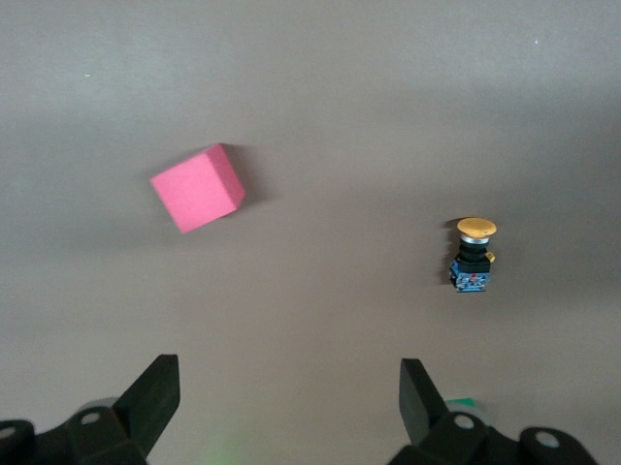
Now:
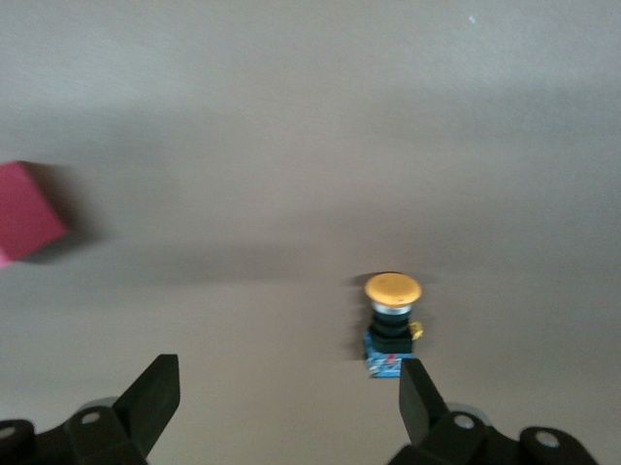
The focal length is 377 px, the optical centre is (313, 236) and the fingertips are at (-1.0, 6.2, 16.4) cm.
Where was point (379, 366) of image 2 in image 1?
[465, 283]
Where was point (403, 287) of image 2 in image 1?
[483, 225]
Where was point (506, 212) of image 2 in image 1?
[553, 172]
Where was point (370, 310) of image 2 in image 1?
[458, 243]
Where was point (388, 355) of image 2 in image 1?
[471, 274]
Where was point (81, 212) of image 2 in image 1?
[258, 179]
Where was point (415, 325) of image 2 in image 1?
[490, 253]
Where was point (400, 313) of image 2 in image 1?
[481, 243]
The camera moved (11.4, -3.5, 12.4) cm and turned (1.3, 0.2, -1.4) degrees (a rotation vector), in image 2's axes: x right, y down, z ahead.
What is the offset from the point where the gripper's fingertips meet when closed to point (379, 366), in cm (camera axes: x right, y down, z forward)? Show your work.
In image 1: (465, 283)
Lens distortion: small
With the camera's turn undone = (465, 283) rotated by (-1.3, -0.2, 1.4) degrees = (463, 295)
Disparity in x = 463 − 379 = 84 px
Pixels from centre = 463 − 313 = 150 px
Depth = (focal length × move right − pixels from centre × move ahead) / disparity = (377 × 11.4 − 150 × 12.4) / 84 = (4297.8 − 1860) / 84 = 2437.8 / 84 = 29.0 cm
Right of the camera = (x − centre x) × depth / focal length = (379 − 313) × 29.0 / 377 = 5.1 cm
Down from the camera = (y − centre y) × depth / focal length = (366 − 236) × 29.0 / 377 = 10.0 cm
From the fingertips = (right, down, depth) − fingertips = (5.1, 10.0, 29.0) − (-1.0, 6.2, 16.4) = (6.1, 3.8, 12.6) cm
Would the fingertips close on that exact spot? no
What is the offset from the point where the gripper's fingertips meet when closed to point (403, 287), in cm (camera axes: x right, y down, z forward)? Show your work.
In image 1: (483, 225)
Lens distortion: small
With the camera's turn undone = (483, 225) rotated by (-1.3, -0.2, 1.4) degrees = (481, 238)
Disparity in x = 481 − 403 = 78 px
Pixels from centre = 481 − 313 = 168 px
Depth = (focal length × move right − pixels from centre × move ahead) / disparity = (377 × 11.4 − 168 × 12.4) / 78 = (4297.8 − 2083.2) / 78 = 2214.6 / 78 = 28.4 cm
Right of the camera = (x − centre x) × depth / focal length = (403 − 313) × 28.4 / 377 = 6.8 cm
Down from the camera = (y − centre y) × depth / focal length = (287 − 236) × 28.4 / 377 = 3.8 cm
From the fingertips = (right, down, depth) − fingertips = (6.8, 3.8, 28.4) − (-1.0, 6.2, 16.4) = (7.8, -2.4, 12.0) cm
Would the fingertips close on that exact spot? no
